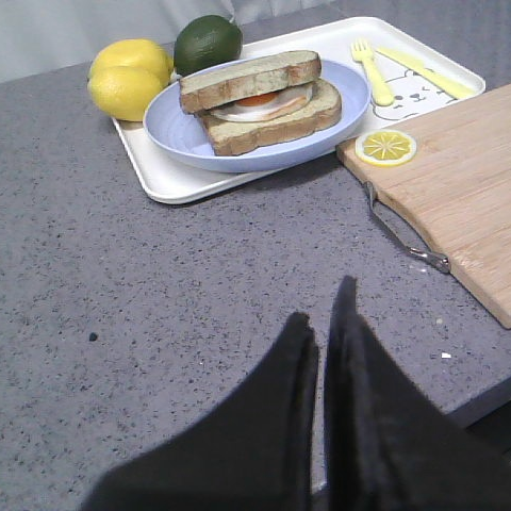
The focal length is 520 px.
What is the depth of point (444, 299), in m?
0.368
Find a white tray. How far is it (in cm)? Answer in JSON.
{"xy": [171, 182], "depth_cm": 48.2}
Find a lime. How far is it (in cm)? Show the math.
Location: (207, 43)
Endpoints: (174, 52), (241, 31)
Apparent size = sqrt((241 - 174)^2 + (52 - 31)^2) = 70 px
Physical size ≈ 8.1 cm
Depth = focal length * physical size / apparent size = 520 * 8.1 / 70 = 60.2 cm
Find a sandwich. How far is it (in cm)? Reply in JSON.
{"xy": [268, 109], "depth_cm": 49.6}
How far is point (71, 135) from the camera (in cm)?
55.8
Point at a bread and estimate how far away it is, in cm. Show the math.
Location: (251, 76)
Endpoints: (180, 97), (320, 60)
Apparent size = sqrt((320 - 180)^2 + (97 - 60)^2) = 145 px
Physical size ≈ 13.4 cm
Depth = focal length * physical size / apparent size = 520 * 13.4 / 145 = 48.1 cm
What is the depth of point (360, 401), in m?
0.081
